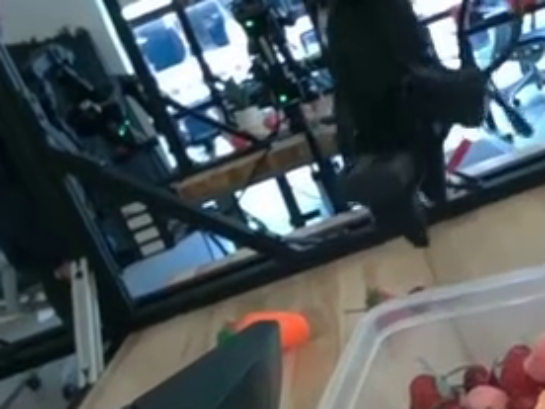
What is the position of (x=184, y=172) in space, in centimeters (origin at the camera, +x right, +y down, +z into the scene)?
(-25.2, -9.2, 201.9)

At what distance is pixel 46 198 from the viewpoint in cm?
77.3

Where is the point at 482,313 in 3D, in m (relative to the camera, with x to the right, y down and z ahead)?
(0.140, 0.072, 0.411)

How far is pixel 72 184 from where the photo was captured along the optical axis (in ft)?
2.565

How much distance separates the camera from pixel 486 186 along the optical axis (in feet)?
2.454

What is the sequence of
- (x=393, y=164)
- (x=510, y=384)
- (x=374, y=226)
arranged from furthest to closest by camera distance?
(x=374, y=226)
(x=393, y=164)
(x=510, y=384)

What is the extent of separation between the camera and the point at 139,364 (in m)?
0.721

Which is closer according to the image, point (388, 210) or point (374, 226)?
point (388, 210)

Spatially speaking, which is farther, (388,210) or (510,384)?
(388,210)

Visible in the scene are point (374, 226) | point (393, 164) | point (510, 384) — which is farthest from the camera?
point (374, 226)

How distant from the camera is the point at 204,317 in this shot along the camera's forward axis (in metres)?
0.775

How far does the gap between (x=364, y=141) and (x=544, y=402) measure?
0.787 ft

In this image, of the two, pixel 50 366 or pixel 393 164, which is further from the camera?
pixel 50 366

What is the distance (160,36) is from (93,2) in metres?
0.388

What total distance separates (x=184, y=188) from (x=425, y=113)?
1.467 m

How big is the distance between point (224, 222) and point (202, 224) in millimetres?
25

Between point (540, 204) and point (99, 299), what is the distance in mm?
531

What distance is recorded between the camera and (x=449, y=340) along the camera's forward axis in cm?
42.0

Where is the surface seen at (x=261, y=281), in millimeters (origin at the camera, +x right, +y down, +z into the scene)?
(-10, 95, 800)

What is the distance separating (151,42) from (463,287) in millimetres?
3809

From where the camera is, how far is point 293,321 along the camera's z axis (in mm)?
585

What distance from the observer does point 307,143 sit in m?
1.842

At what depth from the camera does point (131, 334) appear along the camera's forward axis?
82.6 cm
